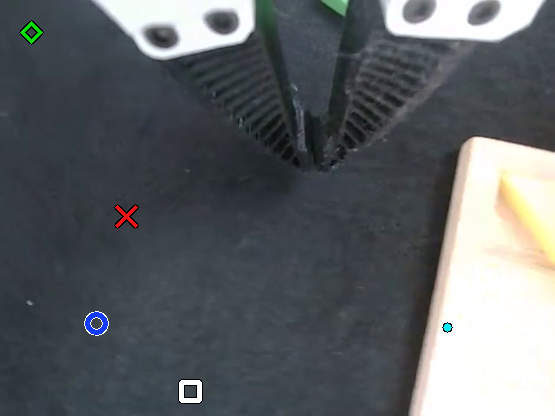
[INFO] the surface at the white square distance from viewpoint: 4.9 inches
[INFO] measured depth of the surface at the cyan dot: 4.8 inches
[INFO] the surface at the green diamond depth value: 5.7 inches
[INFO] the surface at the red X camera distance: 5.2 inches
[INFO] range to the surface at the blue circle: 5.0 inches
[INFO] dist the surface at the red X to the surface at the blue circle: 1.4 inches
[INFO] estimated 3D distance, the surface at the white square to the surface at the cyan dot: 3.2 inches
